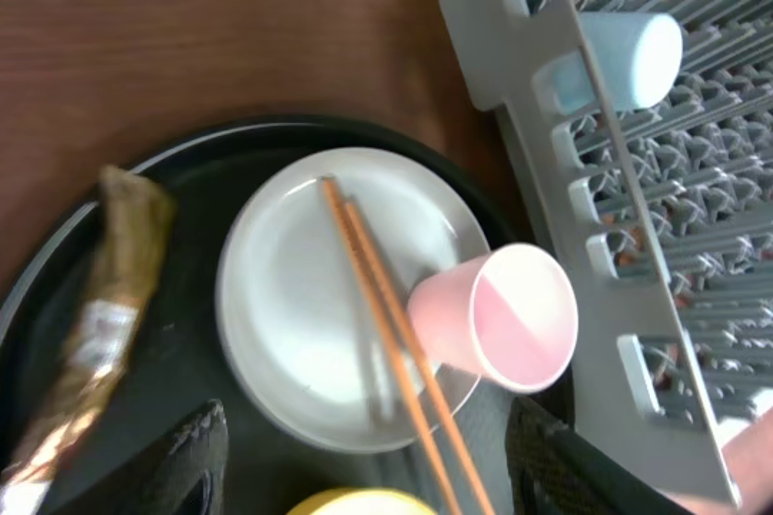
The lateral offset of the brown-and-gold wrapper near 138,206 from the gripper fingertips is 12 cm to the left.
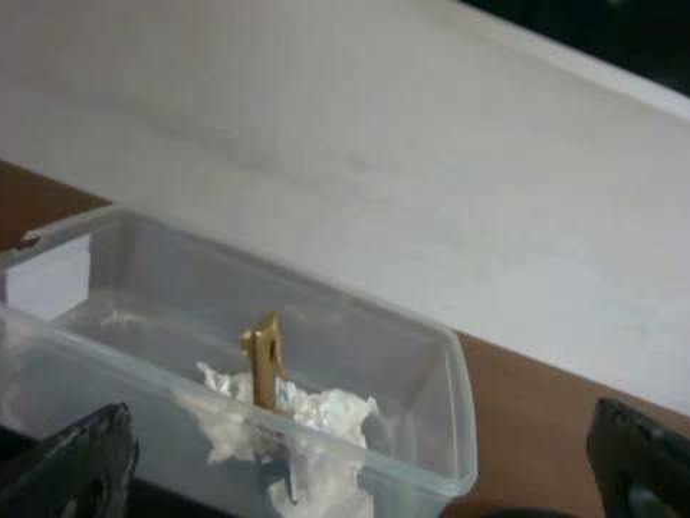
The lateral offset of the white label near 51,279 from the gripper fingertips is 23 cm to the left.
